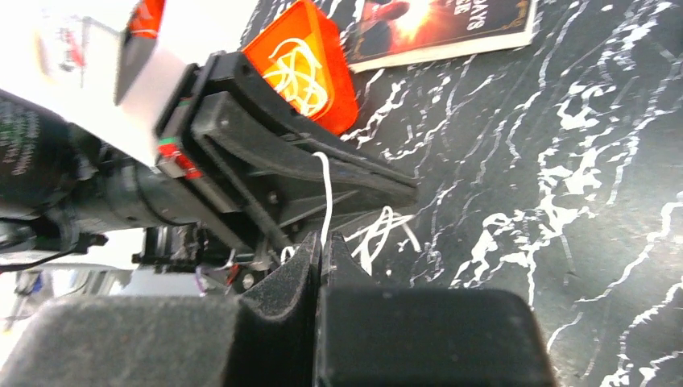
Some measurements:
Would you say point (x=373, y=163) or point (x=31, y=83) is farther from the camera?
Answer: point (x=373, y=163)
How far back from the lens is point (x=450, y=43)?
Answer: ~36.1 cm
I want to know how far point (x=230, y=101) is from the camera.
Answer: ~14.8 cm
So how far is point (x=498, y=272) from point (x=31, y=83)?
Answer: ~33.5 cm
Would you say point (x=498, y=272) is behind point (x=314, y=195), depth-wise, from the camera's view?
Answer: yes
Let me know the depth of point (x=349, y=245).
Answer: ~42.2 cm
